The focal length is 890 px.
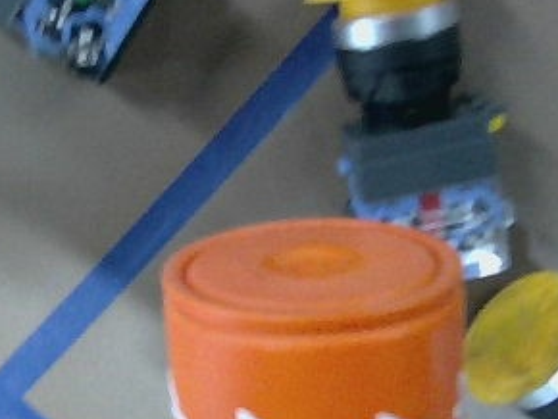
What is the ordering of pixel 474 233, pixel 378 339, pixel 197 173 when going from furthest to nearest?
pixel 197 173, pixel 474 233, pixel 378 339

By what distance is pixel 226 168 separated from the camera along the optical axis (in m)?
0.231

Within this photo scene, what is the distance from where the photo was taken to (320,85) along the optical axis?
8.98 inches

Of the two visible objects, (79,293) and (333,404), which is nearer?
(333,404)

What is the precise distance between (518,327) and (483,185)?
3.9 centimetres

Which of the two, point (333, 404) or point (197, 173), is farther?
point (197, 173)

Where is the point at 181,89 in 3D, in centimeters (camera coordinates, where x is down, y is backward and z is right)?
(-3.1, -22.6, -2.5)

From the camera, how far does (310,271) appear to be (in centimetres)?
13.8

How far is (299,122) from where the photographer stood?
230mm

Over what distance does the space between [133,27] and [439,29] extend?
68 mm

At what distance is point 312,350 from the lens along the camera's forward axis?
0.122m

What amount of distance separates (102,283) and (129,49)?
62mm

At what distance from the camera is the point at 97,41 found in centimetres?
19.6

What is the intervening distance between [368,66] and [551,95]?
0.060 metres

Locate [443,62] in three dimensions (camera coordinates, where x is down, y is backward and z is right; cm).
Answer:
(-3.3, -19.9, 3.7)

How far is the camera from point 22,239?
0.762 ft

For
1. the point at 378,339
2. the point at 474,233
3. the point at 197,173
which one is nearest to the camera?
the point at 378,339

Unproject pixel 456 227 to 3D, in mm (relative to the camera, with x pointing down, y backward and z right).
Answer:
(4, -209, 42)

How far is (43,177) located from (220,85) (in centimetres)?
5.2

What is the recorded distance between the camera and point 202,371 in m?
0.131

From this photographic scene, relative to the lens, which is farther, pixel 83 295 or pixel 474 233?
pixel 83 295

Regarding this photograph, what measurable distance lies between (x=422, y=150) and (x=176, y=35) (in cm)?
6.9

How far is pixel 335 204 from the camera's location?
23.5cm
